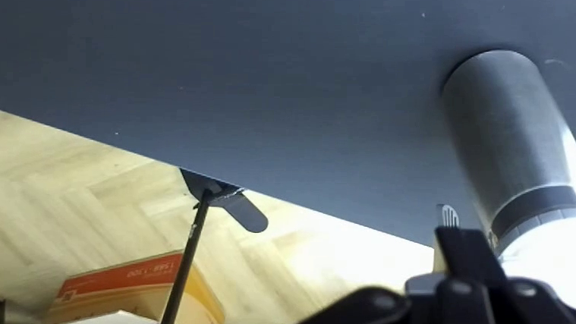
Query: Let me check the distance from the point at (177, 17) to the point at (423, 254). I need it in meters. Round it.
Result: approximately 1.31 meters
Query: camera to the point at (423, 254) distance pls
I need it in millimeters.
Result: approximately 1645 millimeters
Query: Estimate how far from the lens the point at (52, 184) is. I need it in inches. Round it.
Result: approximately 62 inches
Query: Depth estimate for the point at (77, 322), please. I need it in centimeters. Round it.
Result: approximately 146 centimeters
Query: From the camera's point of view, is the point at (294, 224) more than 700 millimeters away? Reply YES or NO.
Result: YES
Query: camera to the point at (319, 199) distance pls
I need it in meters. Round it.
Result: approximately 0.60 meters
